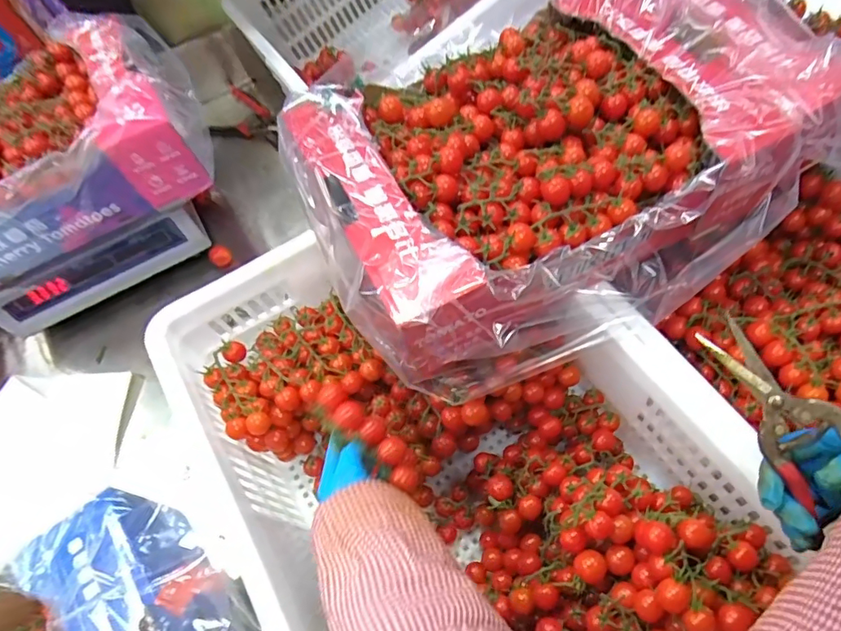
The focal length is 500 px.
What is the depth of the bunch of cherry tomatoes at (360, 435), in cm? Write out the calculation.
Edge pixels: (312, 407), (404, 457)
Physical size ≈ 10.1 cm
Size in the image = √((404 − 312)² + (457 − 407)²) = 105 px
Distance = focal length × physical size / size in the image = 500 × 10.1 / 105 = 48.1 cm
